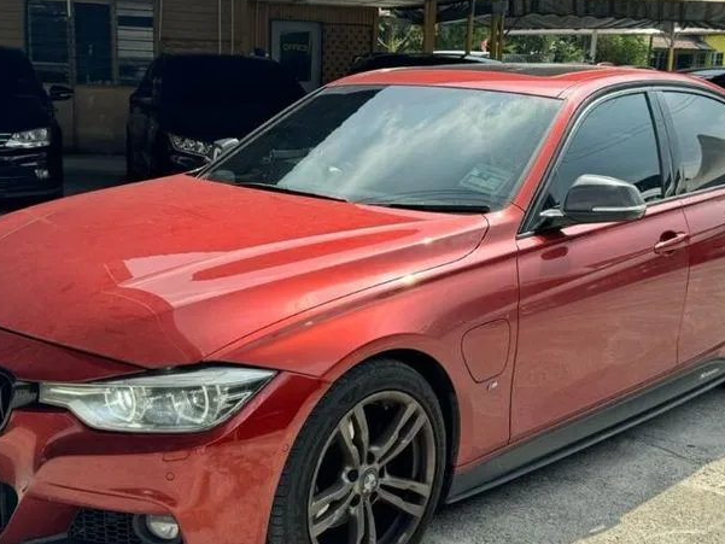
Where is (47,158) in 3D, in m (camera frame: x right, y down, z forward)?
(-2.95, -1.06, 9.34)

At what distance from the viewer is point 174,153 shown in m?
9.22

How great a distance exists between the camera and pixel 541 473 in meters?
4.09

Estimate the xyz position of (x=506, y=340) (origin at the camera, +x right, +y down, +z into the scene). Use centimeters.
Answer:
(48, 23, 331)

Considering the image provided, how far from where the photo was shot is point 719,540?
3.56 m

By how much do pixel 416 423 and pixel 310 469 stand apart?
1.50 ft

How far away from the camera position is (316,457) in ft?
9.05

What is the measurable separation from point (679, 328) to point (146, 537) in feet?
8.26

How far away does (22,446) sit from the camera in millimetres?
2590

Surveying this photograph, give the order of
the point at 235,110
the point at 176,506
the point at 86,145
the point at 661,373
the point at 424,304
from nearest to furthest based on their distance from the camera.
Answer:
the point at 176,506 < the point at 424,304 < the point at 661,373 < the point at 235,110 < the point at 86,145

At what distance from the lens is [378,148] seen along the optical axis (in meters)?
3.89

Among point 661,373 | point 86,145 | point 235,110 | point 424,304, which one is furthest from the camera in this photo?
point 86,145

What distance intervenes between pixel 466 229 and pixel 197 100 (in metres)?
7.44

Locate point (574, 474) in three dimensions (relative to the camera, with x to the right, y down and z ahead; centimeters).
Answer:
(87, 83, 409)

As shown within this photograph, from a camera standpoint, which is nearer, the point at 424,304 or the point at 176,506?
the point at 176,506

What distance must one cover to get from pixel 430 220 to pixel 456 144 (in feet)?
1.71

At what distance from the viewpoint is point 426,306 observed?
3039mm

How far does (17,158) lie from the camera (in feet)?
30.0

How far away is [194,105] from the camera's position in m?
10.1

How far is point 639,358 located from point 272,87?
24.5ft

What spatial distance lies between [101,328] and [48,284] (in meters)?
0.33

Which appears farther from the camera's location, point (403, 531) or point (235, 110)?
point (235, 110)

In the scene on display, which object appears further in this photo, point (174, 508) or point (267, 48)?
point (267, 48)
